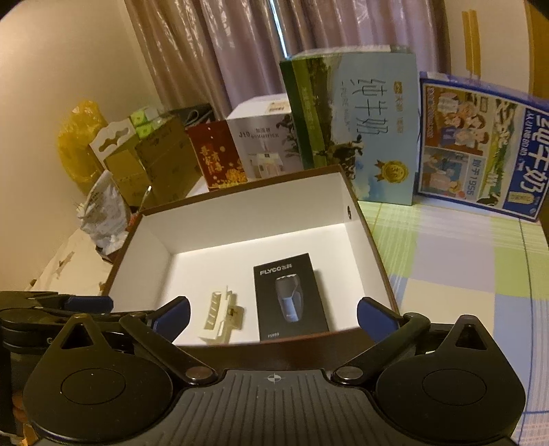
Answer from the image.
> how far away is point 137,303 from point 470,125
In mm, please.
597
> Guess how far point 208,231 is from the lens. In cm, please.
43.6
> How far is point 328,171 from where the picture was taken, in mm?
357
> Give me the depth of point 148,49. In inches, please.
49.3
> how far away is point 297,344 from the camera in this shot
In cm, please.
19.7
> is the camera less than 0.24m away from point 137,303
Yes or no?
no
